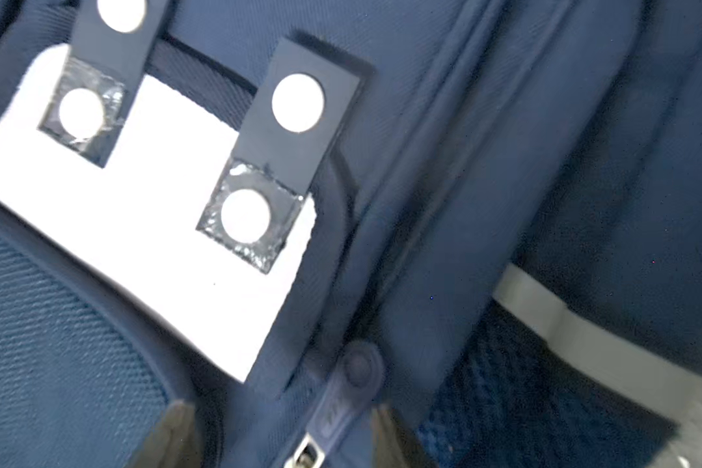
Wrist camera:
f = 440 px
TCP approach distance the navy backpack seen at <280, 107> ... 5.4cm
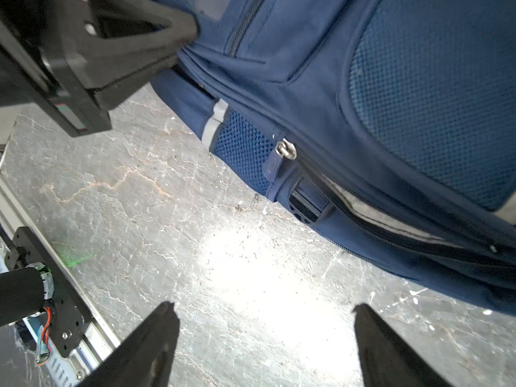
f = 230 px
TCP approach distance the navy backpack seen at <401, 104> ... 5.3cm
